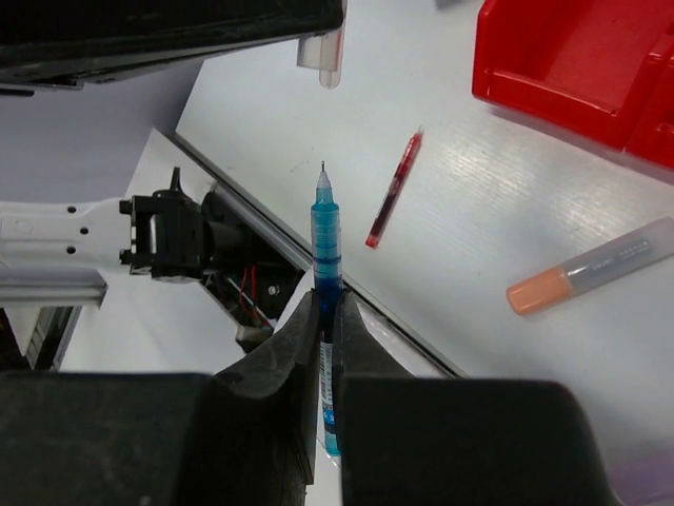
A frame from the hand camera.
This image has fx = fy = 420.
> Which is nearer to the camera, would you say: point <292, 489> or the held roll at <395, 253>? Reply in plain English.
The camera can't see the held roll from here.
> Any idea how far the blue pen at <325, 237> is from point <636, 65>? Reply in plain English.
Around 29.5 centimetres.
> Does the orange highlighter at <590, 276> lie beyond 20 centimetres of the camera? Write 1 for yes and 0 for no.
1
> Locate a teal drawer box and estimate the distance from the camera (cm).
I don't see any teal drawer box in this image.
> Report the depth value at point <211, 270>. Reply in plain English.
It's about 45.7 centimetres away.
